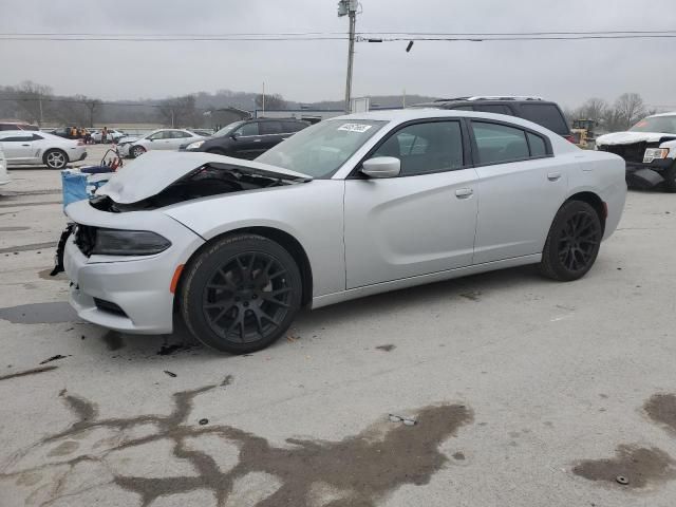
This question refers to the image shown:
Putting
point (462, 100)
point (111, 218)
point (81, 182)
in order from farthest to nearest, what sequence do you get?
point (462, 100) > point (81, 182) > point (111, 218)

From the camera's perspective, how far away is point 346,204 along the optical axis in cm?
382

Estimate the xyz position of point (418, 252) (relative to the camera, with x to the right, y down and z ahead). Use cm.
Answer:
(61, 0, 420)

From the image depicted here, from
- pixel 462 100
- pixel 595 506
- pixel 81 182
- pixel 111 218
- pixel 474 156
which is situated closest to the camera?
pixel 595 506

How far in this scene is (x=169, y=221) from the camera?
331 centimetres

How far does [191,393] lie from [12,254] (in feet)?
14.7

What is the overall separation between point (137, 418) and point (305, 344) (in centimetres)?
126

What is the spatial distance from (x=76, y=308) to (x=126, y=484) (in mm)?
1614

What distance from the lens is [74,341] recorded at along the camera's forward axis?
3.82 metres

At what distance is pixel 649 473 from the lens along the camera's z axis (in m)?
2.40

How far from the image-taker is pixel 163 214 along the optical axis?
3344mm

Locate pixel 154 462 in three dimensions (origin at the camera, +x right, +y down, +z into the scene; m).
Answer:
(-0.82, 0.93, 2.48)

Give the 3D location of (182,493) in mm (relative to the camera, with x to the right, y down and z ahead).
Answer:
(-635, 980, 2270)

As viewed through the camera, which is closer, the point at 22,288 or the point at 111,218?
the point at 111,218

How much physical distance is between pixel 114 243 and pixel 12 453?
4.15 ft

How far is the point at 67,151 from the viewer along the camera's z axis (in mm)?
18656

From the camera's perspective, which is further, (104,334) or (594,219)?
(594,219)

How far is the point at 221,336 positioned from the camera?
3.46 meters

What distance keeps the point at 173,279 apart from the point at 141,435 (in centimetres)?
94

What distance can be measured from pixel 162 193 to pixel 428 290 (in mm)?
2426

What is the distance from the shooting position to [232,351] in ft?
11.6

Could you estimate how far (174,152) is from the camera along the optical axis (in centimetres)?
409

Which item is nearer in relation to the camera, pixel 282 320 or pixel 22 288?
pixel 282 320
